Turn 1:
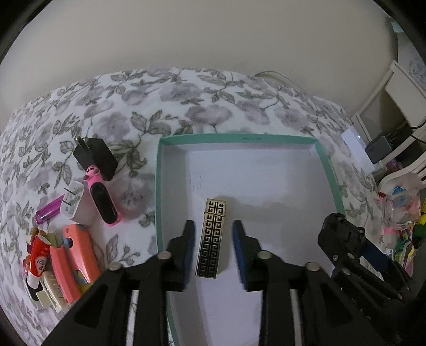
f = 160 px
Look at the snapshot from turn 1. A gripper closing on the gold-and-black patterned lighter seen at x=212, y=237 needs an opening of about two centimetres.
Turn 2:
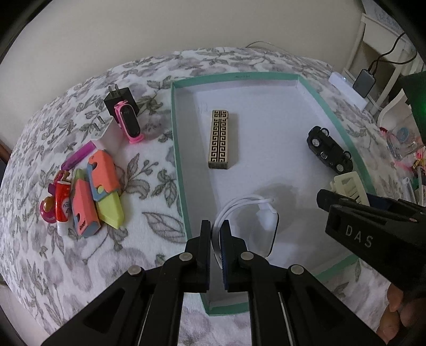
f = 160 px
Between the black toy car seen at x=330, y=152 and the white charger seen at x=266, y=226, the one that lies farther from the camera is the black toy car.
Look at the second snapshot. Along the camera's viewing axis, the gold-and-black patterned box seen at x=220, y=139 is eighteen centimetres out.
